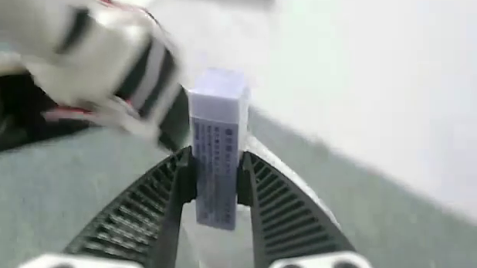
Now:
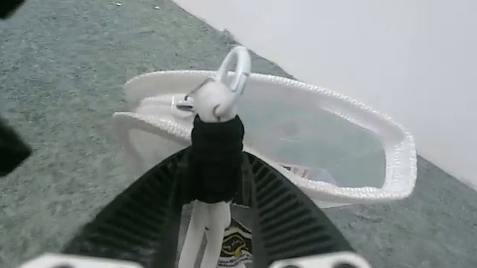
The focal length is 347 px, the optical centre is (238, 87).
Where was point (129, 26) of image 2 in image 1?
hidden
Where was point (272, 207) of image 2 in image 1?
on the gripper
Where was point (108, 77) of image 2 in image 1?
hidden
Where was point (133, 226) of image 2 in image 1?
on the gripper
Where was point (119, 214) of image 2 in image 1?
on the gripper
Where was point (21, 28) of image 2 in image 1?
[142, 155]
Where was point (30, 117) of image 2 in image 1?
hidden
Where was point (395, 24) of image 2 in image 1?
out of view
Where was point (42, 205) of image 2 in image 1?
out of view
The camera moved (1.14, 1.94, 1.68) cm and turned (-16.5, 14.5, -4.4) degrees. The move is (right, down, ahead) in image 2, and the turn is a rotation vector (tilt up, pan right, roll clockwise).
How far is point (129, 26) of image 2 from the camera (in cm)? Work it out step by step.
Match in image 1: hidden, so can't triangulate
Estimated depth ~ 56.5 cm
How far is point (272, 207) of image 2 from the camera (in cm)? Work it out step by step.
Match in image 1: it moves with the camera, so can't triangulate
Estimated depth ~ 9.8 cm
